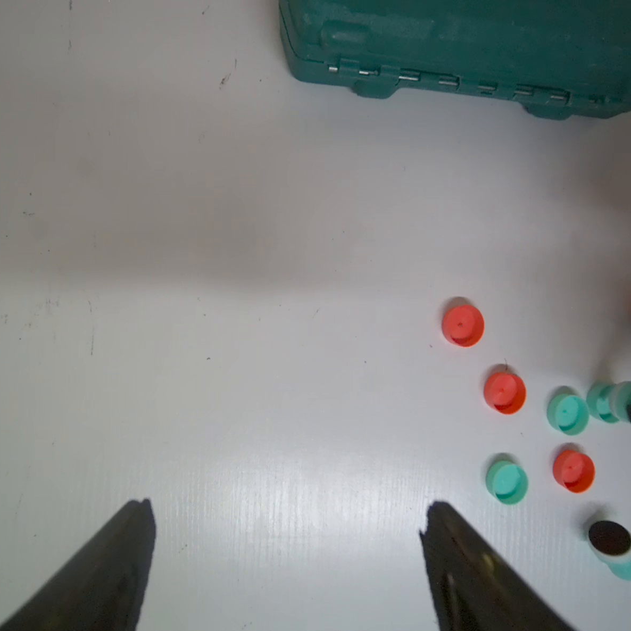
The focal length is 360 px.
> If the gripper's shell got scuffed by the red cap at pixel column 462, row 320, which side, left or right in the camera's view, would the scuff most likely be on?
right
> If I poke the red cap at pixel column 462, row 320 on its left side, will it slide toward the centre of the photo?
no
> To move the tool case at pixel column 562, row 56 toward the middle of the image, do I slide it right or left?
left
